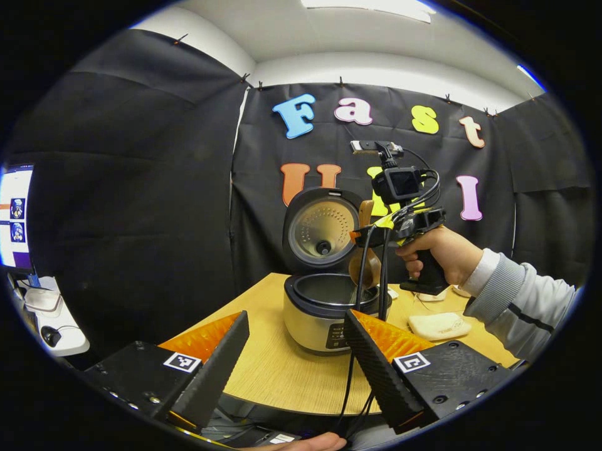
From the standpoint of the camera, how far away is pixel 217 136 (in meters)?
0.945

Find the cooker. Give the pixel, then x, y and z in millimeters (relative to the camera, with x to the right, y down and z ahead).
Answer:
(320,313), at (33, 173, 315)

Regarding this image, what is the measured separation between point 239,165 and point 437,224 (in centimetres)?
108.2

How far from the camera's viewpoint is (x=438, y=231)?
0.236 metres

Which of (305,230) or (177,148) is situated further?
(177,148)

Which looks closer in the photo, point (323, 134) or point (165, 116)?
point (165, 116)

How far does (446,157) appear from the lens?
0.908 meters

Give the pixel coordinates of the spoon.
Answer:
(370, 266)

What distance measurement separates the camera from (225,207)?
1.049 m

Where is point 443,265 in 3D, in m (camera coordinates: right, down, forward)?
(0.201, 0.064, 0.225)

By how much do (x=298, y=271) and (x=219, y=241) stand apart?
2.187 ft

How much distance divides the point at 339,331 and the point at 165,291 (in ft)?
2.776

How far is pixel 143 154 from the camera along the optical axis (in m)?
0.603

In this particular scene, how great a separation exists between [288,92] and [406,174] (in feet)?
4.014

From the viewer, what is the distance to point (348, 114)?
1.009m

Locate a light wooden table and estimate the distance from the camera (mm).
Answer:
(274, 369), 285 mm

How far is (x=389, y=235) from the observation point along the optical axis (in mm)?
256

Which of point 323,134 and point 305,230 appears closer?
point 305,230

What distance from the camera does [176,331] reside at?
752 millimetres

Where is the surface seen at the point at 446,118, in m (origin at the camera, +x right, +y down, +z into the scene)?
(0.975, -0.826, 0.885)
